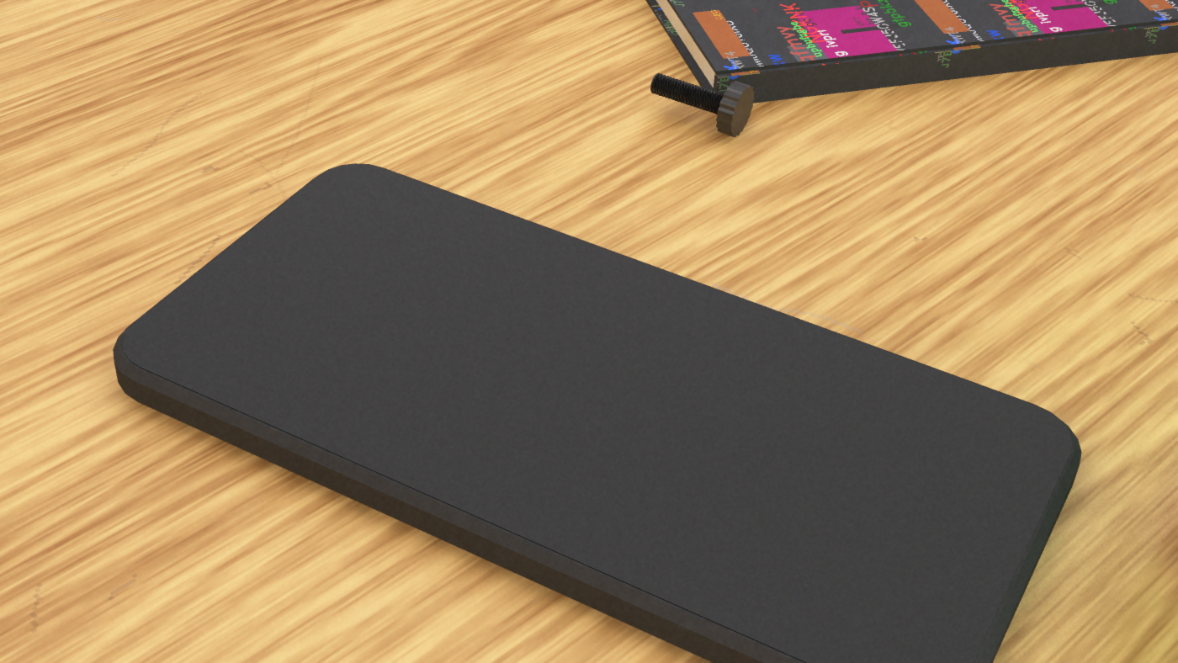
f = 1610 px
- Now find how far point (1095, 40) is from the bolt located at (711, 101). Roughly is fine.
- Around 102 millimetres.
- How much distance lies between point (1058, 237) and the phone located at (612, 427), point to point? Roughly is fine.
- Around 119 millimetres.
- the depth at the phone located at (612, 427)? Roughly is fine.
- Around 274 millimetres.
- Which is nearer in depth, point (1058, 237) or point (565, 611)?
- Point (565, 611).
